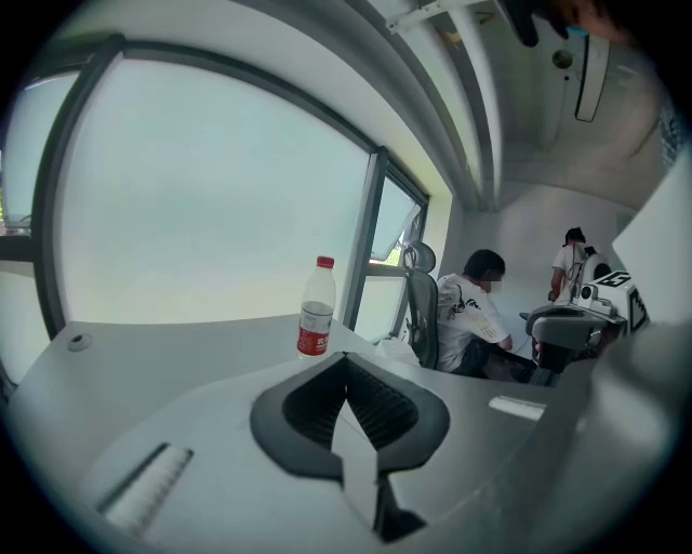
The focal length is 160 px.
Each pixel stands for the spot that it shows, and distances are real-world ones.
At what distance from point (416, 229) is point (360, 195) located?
3.162 feet

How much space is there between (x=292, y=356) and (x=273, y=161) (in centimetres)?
81.5

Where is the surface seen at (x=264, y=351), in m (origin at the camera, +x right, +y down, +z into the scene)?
(-0.180, 0.170, 0.315)

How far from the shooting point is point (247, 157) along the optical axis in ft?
1.839

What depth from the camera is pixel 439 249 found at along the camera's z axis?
157.8 cm

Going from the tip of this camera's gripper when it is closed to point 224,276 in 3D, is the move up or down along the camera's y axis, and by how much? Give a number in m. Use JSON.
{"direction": "up", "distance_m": 0.041}

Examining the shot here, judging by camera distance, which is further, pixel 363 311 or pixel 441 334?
pixel 363 311

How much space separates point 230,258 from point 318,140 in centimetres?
78.3

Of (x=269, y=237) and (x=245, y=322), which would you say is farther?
(x=269, y=237)

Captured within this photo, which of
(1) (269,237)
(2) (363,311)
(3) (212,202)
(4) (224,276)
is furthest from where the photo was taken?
(2) (363,311)

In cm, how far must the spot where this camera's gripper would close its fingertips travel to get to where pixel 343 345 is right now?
33.2

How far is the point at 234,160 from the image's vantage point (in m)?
0.529

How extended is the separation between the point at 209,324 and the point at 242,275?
38.7 cm

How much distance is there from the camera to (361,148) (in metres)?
0.973

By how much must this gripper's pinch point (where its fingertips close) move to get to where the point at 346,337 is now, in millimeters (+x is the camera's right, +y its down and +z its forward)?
(-9, 132, 348)

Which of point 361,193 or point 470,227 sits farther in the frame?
point 470,227

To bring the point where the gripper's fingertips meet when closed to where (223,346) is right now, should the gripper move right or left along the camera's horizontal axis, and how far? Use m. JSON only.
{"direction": "left", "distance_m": 0.274}

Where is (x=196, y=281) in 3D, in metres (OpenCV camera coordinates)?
(-0.637, 0.035, 0.546)

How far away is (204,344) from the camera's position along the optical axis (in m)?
0.270

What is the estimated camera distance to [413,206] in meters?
1.721

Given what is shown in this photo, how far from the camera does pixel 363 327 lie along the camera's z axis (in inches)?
59.79

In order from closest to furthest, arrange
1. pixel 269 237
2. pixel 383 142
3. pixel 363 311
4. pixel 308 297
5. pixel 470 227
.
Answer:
pixel 308 297 < pixel 269 237 < pixel 383 142 < pixel 363 311 < pixel 470 227

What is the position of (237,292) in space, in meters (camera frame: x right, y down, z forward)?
(-0.519, 0.090, 0.688)

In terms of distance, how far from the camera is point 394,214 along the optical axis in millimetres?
1588

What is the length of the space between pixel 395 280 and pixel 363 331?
63.6cm

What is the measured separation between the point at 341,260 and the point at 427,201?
1.306m

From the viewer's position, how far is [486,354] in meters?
0.627
